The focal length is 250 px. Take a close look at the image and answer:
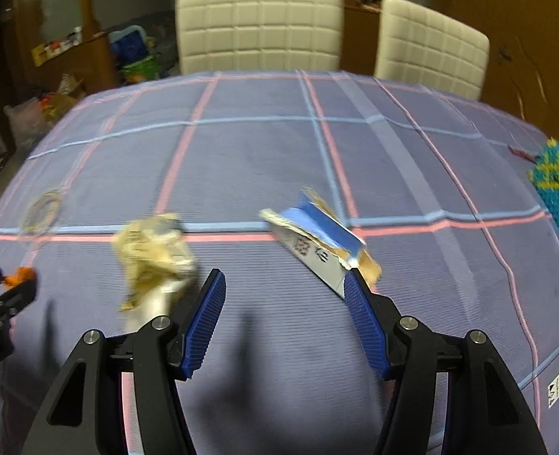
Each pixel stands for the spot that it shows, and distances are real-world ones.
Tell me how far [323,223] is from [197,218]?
99 mm

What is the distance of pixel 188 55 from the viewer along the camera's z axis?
0.47 meters

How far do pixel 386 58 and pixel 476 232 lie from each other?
1.702 ft

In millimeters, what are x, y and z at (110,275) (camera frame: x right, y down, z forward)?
(-128, 38, 156)

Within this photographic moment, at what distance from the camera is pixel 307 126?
27.4 cm

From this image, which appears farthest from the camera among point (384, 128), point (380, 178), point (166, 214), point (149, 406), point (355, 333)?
point (384, 128)

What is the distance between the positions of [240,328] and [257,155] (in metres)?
0.16

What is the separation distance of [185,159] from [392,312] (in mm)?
228

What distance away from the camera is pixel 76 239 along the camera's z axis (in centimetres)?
17.2

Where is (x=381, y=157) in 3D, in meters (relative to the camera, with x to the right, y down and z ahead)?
(0.109, -0.073, 0.243)

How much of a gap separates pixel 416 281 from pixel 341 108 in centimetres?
25.3

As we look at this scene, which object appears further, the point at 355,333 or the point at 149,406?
the point at 355,333

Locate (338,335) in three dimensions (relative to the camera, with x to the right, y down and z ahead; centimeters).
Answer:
(3.5, 6.5, 13.9)

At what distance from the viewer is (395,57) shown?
466 millimetres

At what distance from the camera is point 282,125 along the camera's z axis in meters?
0.27

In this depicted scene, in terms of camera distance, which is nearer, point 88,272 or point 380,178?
point 88,272

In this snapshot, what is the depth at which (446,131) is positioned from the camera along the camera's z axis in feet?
0.97

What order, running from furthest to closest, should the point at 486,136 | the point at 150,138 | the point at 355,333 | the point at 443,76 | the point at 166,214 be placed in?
the point at 443,76 → the point at 486,136 → the point at 150,138 → the point at 166,214 → the point at 355,333

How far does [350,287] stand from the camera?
4.34 inches

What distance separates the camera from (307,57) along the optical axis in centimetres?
49.9

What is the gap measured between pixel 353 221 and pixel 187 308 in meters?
0.14

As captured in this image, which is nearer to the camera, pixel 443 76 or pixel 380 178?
pixel 380 178

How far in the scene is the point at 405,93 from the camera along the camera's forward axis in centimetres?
37.2
